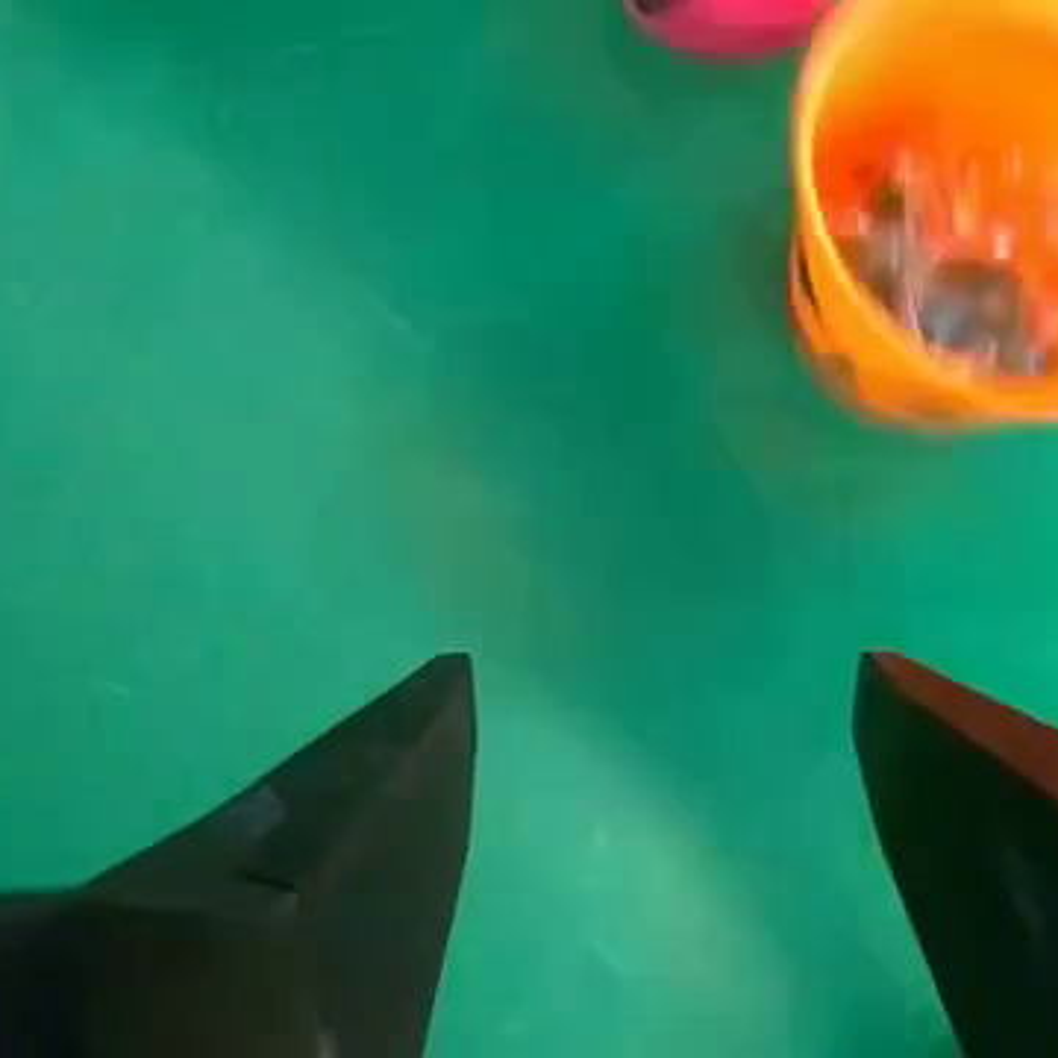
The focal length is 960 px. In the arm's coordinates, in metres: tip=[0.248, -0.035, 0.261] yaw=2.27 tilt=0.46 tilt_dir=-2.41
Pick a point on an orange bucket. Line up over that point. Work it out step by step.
Orange bucket: at (1047, 192)
Where the gripper would land: (632, 649)
Gap right in the image ≈ 0.145 m
Gap up in the image ≈ 0.160 m
Image right, in the arm's axes = (cos(yaw), sin(yaw)) = (cos(2.27), sin(2.27)) = (-0.644, 0.765)
Image up, in the arm's axes = (-sin(yaw), cos(yaw)) = (-0.765, -0.644)
Move = gap right * image right + gap up * image up = 0.145 * (-0.644, 0.765) + 0.160 * (-0.765, -0.644) = (-0.216, 0.008) m
New position = tip + move = (0.248, -0.035) + (-0.216, 0.008) = (0.032, -0.027) m
Length of the move = sqrt((-0.216)^2 + 0.008^2) = 0.216 m
Lined up before the move (within 0.02 m)? 0.216 >= 0.02, so no
